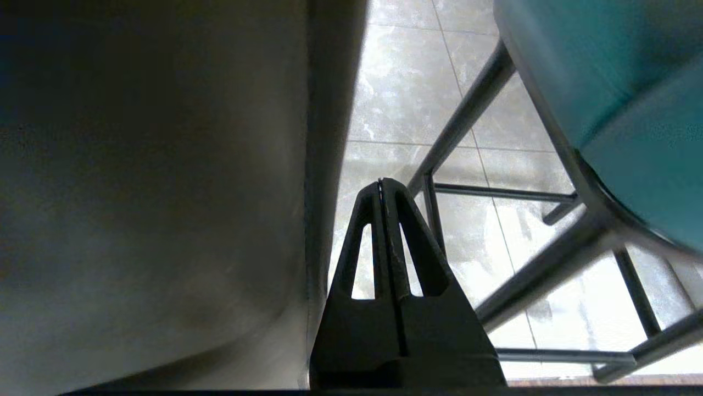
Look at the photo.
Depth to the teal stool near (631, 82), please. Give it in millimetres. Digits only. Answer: 228
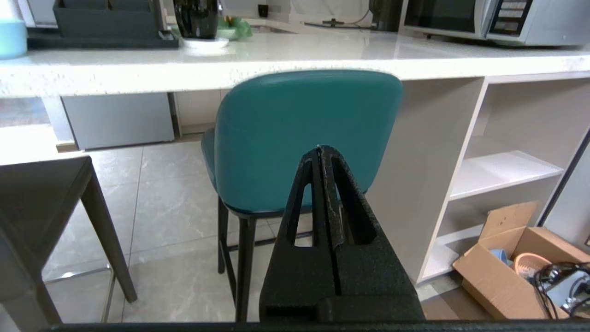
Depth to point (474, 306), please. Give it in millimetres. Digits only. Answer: 1080
